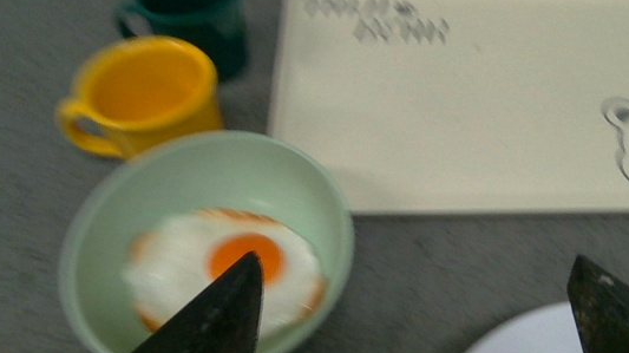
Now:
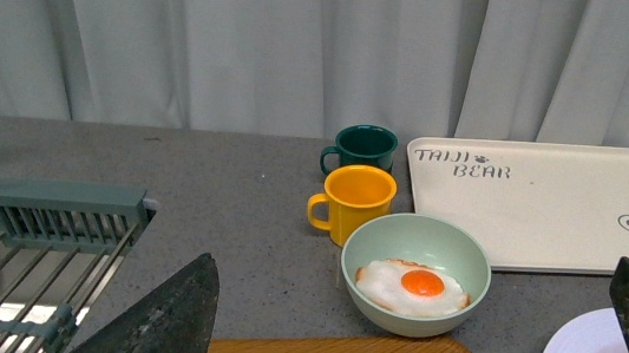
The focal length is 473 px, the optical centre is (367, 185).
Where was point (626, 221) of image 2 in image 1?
[615, 111]
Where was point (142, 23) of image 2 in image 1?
out of view
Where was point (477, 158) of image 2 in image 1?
[397, 6]
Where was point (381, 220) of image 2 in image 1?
[173, 149]
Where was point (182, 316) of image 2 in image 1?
on the gripper
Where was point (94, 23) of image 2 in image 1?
out of view
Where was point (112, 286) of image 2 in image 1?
out of view
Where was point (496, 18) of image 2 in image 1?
out of view
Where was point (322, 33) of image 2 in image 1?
out of view
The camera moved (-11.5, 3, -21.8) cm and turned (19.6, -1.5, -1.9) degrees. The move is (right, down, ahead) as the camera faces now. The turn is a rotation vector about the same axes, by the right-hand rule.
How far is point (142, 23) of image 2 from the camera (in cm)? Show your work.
Match in image 1: out of view, so can't triangulate
Depth ≈ 64.0 cm
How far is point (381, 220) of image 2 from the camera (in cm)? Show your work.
Match in image 1: (173, 149)
Lens distortion: small
Without the rotation = (173, 149) rotated by (-19.6, 1.5, 1.9) degrees = (180, 307)
Shift in x = 180 − 381 = -201 px
Pixels from centre = 180 − 367 = -187 px
Depth = (focal length × move right − pixels from centre × move ahead) / shift = (473 × (-11.5) − (-187) × (-21.8)) / (-201) = (-5439.5 − 4076.6) / (-201) = -9516.1 / (-201) = 47.3 cm
